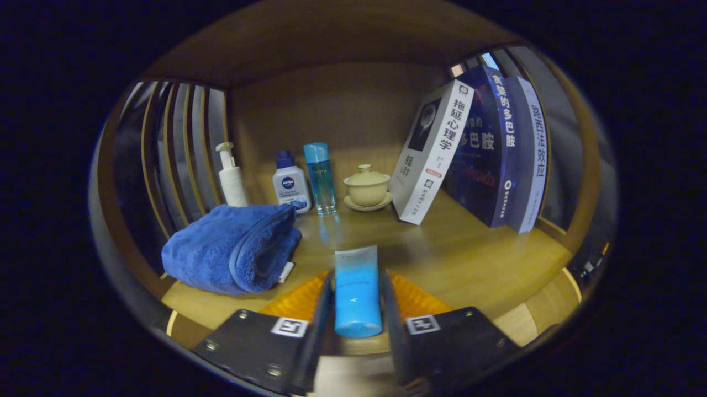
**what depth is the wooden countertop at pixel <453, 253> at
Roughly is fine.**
Depth: 171 mm.

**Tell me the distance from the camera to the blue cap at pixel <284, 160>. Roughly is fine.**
The camera is 292 mm from the blue cap at pixel <284, 160>.

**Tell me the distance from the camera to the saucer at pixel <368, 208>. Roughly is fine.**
Roughly 295 mm from the viewpoint.

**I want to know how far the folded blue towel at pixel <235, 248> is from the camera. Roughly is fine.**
About 123 mm from the camera.

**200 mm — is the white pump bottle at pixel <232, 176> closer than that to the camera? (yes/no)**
no

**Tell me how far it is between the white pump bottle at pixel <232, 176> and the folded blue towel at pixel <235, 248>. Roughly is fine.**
Just about 204 mm.

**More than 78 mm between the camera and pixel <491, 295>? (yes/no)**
yes

